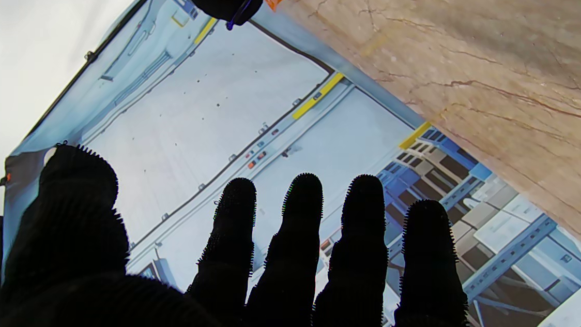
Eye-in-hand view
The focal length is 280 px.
In this picture, how far from the camera is the point at column 219, row 4?
Answer:
42.1 cm.
How far into the scene is the point at column 393, row 62, counting from the camera?
Answer:
44.9 cm.
How far is the point at column 205, row 35 from me, looking through this camera?
Answer:
91.1 cm.
